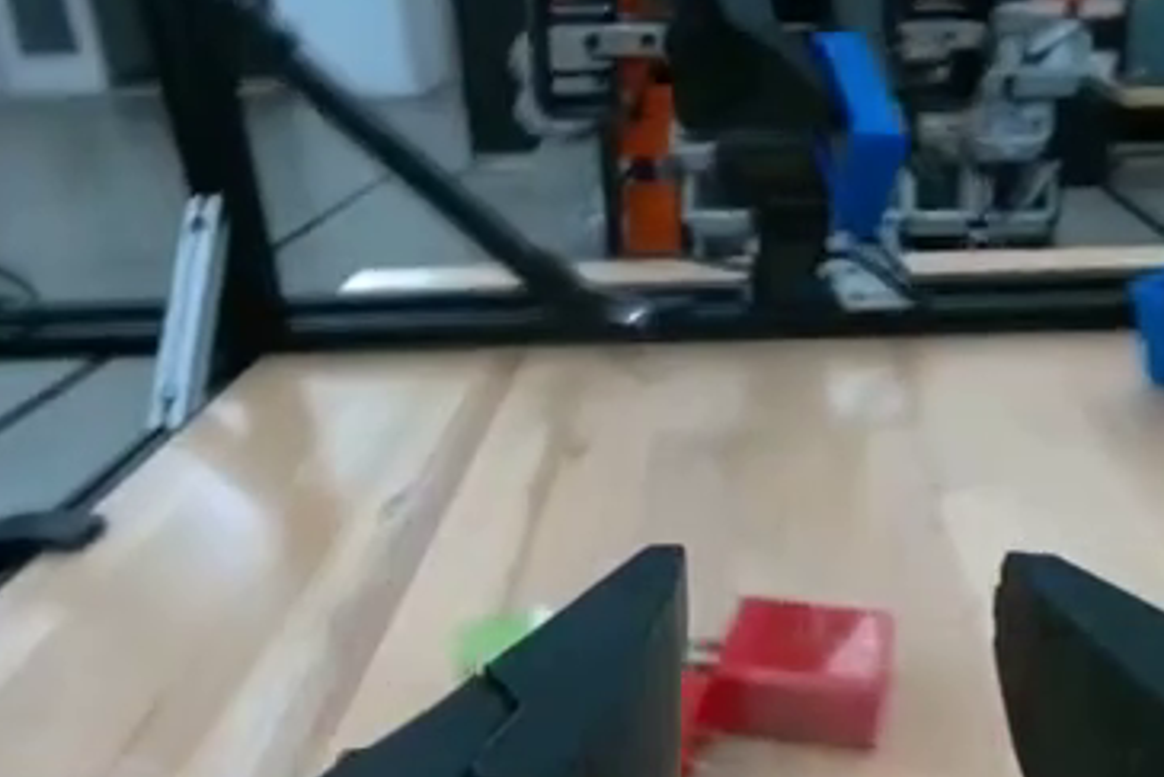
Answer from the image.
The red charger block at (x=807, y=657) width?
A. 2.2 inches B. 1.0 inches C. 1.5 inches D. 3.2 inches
A
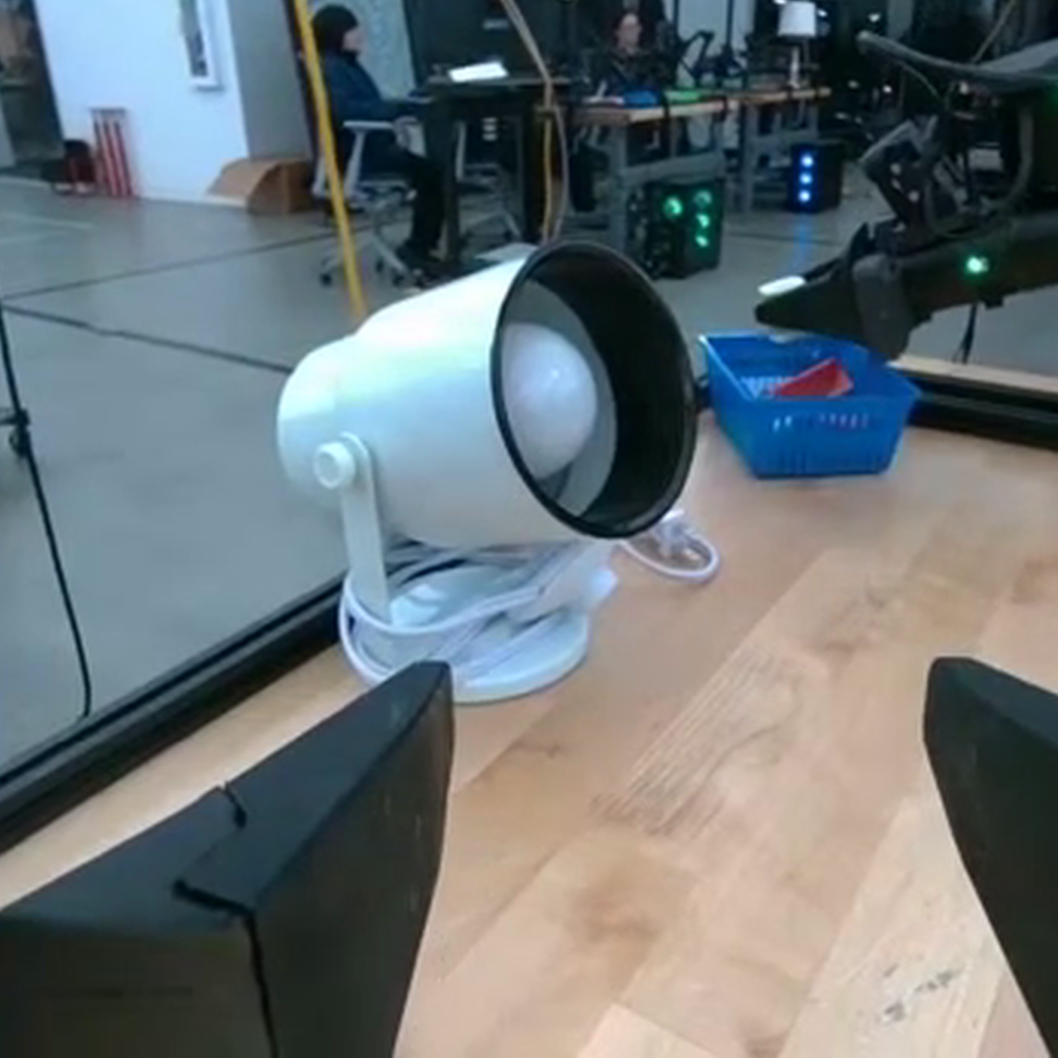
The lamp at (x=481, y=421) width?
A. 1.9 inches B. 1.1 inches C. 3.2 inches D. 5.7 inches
D
